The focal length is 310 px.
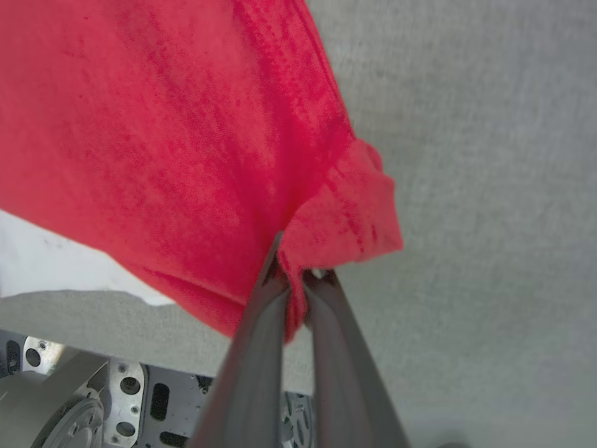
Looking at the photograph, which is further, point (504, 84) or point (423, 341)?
point (423, 341)

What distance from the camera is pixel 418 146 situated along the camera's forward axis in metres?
0.118

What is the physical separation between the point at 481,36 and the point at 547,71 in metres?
0.029

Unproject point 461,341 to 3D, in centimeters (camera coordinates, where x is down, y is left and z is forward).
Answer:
(5.5, -7.6, 14.2)

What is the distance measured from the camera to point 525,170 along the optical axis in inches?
4.63

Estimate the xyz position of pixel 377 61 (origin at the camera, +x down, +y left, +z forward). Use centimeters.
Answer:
(-6.0, -2.9, 11.1)

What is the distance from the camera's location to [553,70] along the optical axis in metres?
0.111

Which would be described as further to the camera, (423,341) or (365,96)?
(423,341)

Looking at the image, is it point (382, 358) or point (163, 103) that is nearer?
point (163, 103)

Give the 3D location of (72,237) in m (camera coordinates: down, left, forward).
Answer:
(0.006, 0.106, 0.138)

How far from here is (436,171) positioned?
4.72 inches

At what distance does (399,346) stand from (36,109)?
0.191 meters

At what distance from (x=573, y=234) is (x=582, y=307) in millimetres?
36

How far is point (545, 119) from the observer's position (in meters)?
0.114

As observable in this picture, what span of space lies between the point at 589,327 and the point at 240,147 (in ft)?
0.568

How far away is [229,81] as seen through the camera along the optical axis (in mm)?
114

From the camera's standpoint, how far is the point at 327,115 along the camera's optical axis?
11.3 centimetres

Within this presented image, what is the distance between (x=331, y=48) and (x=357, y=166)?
0.144 feet

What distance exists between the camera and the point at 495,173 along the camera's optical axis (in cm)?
11.8

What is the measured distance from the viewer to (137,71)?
0.374ft
